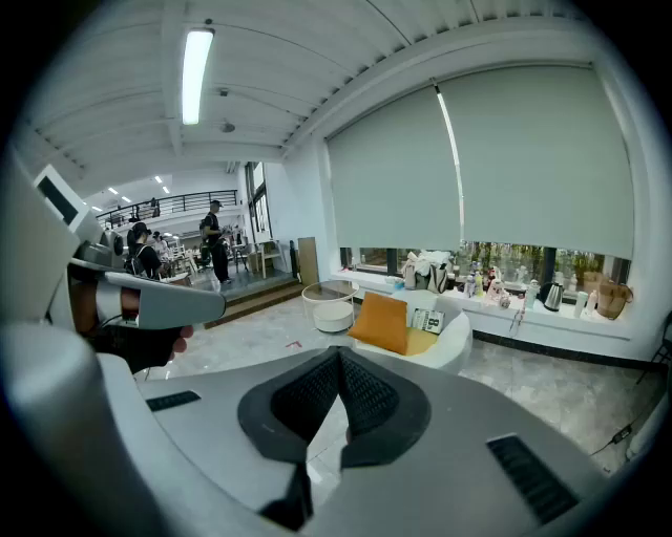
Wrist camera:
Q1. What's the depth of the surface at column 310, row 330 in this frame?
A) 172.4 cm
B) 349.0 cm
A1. A

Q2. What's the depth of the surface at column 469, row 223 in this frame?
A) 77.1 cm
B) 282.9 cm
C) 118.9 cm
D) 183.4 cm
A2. C

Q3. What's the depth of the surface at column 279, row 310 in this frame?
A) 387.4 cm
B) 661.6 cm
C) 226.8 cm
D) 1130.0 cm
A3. C

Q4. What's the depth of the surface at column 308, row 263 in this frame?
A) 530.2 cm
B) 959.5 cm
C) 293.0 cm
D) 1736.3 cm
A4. C

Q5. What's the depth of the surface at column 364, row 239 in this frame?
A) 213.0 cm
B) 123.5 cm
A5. A

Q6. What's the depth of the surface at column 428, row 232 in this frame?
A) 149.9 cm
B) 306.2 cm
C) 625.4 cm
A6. A

